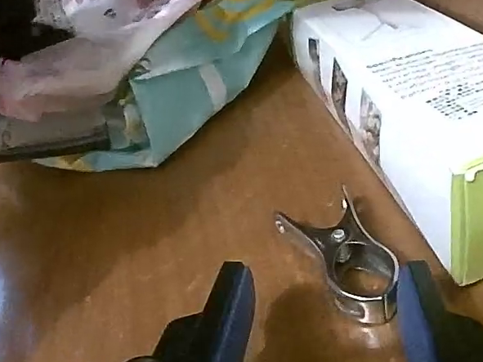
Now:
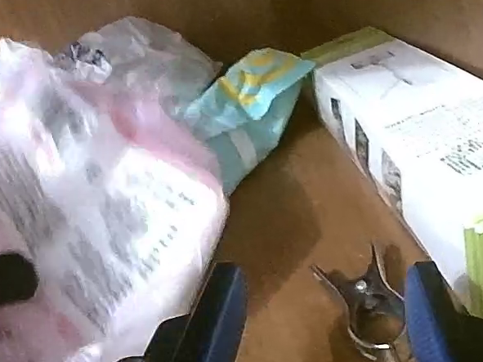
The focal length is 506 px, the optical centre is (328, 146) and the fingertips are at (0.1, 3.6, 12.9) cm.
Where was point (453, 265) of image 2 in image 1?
[435, 220]
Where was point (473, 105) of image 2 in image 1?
[463, 52]
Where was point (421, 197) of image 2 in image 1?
[400, 144]
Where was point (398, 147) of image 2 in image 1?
[380, 88]
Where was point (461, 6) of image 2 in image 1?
out of view
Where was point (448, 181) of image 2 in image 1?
[434, 124]
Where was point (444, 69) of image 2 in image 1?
[432, 16]
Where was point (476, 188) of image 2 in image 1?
[465, 132]
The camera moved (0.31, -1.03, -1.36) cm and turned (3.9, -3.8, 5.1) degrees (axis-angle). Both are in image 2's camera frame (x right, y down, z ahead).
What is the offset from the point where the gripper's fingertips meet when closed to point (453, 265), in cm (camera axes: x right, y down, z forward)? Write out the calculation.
Match in image 1: (435, 220)
Lens distortion: too large to triangulate
Depth ≈ 14.4 cm
Right of the camera ≈ 3.7 cm
Down from the camera ≈ 3.5 cm
Offset = (right, down, depth) - fingertips = (3.7, 3.5, 14.4) - (0.1, 3.6, 12.9) = (3.6, -0.1, 1.5) cm
Between the fingers? maybe
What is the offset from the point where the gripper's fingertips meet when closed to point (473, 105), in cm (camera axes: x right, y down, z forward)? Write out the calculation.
Match in image 1: (463, 52)
Lens distortion: too large to triangulate
Depth ≈ 17.9 cm
Right of the camera ≈ 5.3 cm
Down from the camera ≈ -1.5 cm
Offset = (right, down, depth) - fingertips = (5.3, -1.5, 17.9) - (0.1, 3.6, 12.9) = (5.2, -5.1, 5.0) cm
Between the fingers? no
